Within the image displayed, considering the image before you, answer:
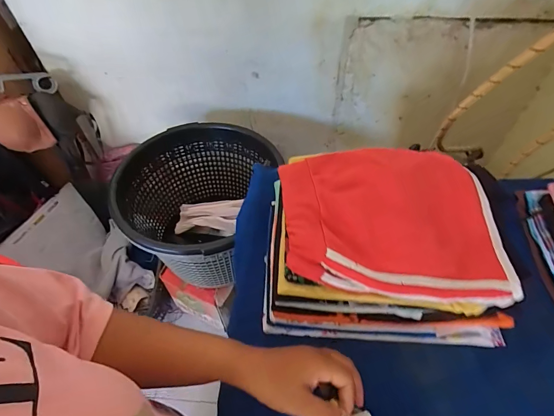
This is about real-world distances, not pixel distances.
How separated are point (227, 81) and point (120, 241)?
797mm

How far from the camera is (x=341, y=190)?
0.43m

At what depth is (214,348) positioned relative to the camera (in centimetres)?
34.0

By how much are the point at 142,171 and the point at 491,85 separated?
94.6cm

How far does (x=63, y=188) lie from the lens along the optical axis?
128.7cm

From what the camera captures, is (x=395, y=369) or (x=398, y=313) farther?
(x=395, y=369)

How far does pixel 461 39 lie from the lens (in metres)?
0.99

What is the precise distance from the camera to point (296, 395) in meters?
0.33

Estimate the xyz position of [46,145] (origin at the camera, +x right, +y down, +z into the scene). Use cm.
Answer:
(-81.8, -22.1, 117.1)

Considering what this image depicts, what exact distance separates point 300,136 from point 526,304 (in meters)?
0.94

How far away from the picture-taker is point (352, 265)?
1.214ft

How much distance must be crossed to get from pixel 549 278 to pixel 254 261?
465mm

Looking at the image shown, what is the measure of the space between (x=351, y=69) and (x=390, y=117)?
0.792ft

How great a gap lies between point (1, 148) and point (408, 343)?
1.32 metres

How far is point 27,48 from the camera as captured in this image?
124.0 cm

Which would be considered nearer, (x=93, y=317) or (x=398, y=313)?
(x=93, y=317)

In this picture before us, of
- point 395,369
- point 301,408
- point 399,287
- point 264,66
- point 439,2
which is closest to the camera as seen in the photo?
point 301,408

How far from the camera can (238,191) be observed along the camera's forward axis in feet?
4.02

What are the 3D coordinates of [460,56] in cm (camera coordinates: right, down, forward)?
(57.0, -47.1, 102.8)

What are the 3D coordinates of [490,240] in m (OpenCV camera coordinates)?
(0.261, 0.040, 0.404)

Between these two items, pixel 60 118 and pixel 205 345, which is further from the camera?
pixel 60 118

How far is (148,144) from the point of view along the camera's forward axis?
3.425 feet

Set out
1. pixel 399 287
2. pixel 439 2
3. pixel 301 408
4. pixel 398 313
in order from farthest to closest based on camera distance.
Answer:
pixel 439 2 > pixel 398 313 > pixel 399 287 > pixel 301 408
